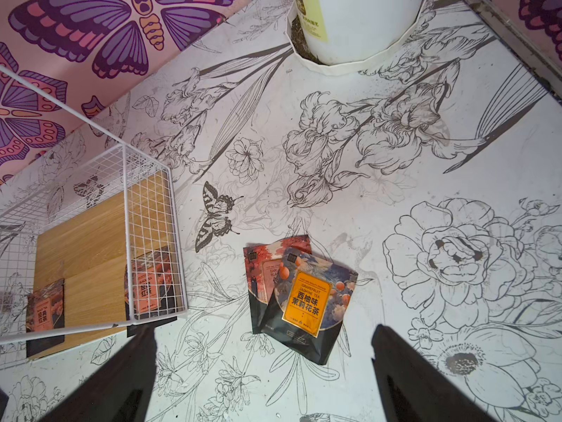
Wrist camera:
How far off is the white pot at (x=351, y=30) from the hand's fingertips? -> Approximately 28.1 cm.
